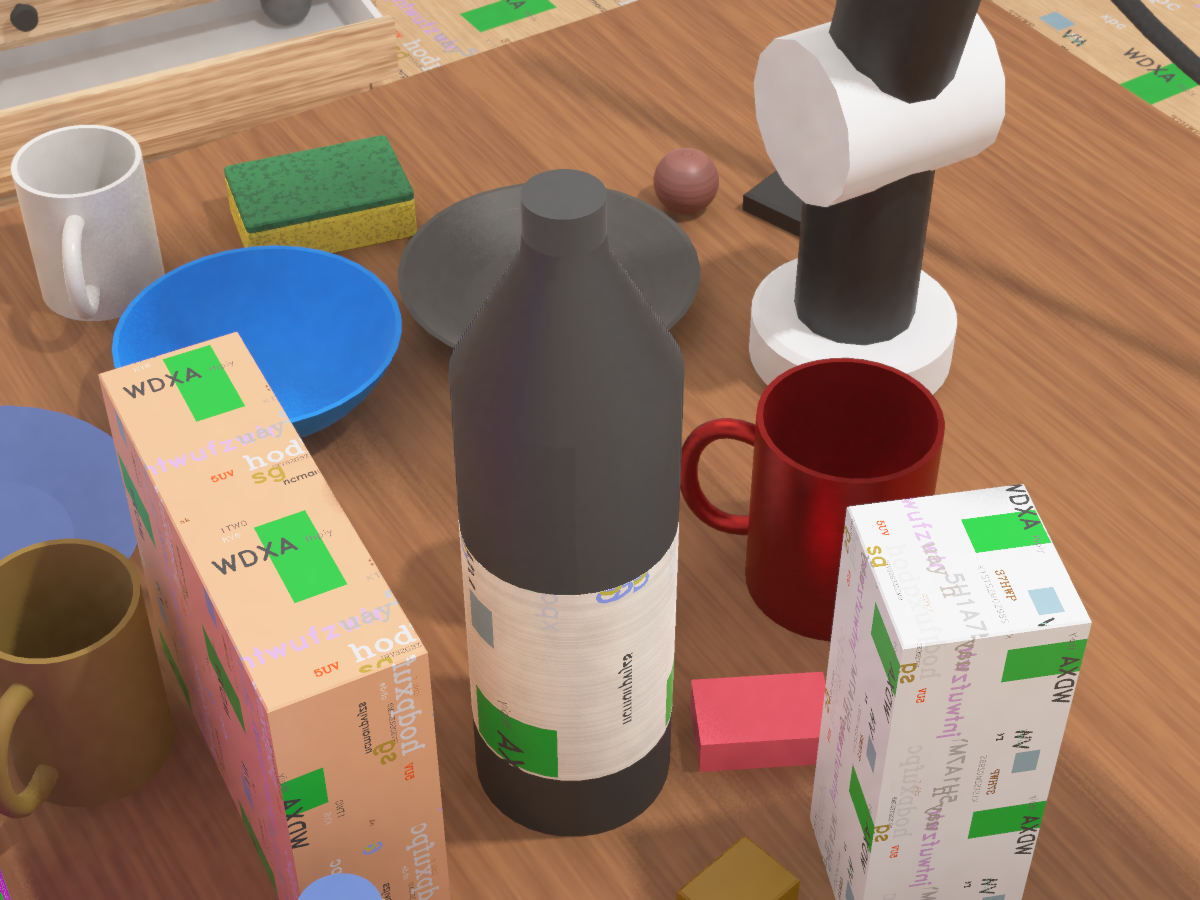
Input: So which is further, the bottle near x=569, y=521 or the mug near x=807, y=505? Reply in plain English.
Output: The mug is the more distant one.
Input: Camera-to-ball near x=686, y=180 range? Roughly is fine. Reply in plain English.
Output: Its depth is about 1161 millimetres.
Input: How far away from the viewer does the sponge near x=323, y=197 sit? Roughly is fine. Reply in plain English.
Output: 1147 millimetres.
Input: From this vantage point, how far off is the surface at x=832, y=130? Roughly is fine. Reply in plain English.
Output: That's 936 millimetres.
Input: Based on this photo, what's the distance between the surface at x=310, y=438 and the mug near x=807, y=505? Roughly is fine. Reply in plain English.
Output: My estimate is 298 millimetres.
Input: How far are the bottle near x=569, y=521 and the ball near x=686, y=180 from each other? Roughly is fine. Reply in plain English.
Output: About 483 millimetres, straight-line.
Input: From this vantage point, how far off is the surface at x=310, y=438? Roughly is fine. Reply in plain English.
Output: Its depth is about 1042 millimetres.
